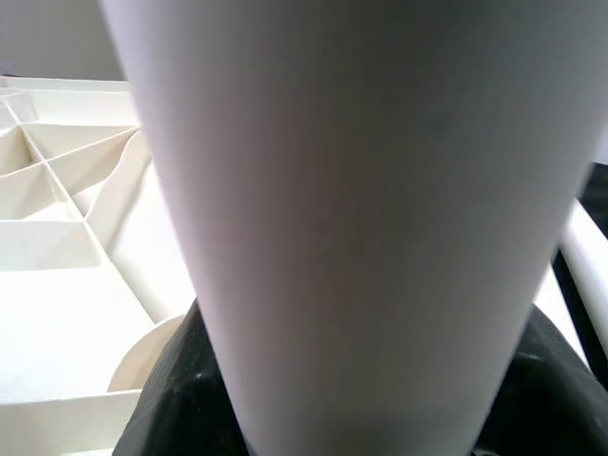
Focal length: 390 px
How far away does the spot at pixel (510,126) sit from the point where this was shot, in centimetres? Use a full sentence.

The range from the camera to the spot at pixel (510,126) is 4.1 cm.

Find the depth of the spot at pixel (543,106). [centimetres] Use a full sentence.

In this image, the depth of the spot at pixel (543,106) is roughly 4.1 cm.

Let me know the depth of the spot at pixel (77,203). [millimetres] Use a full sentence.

The camera is separated from the spot at pixel (77,203) by 222 mm.

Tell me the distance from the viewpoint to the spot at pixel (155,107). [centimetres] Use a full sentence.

The range from the camera to the spot at pixel (155,107) is 4.6 cm.

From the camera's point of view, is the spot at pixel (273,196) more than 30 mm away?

yes

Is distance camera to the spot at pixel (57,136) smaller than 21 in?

yes

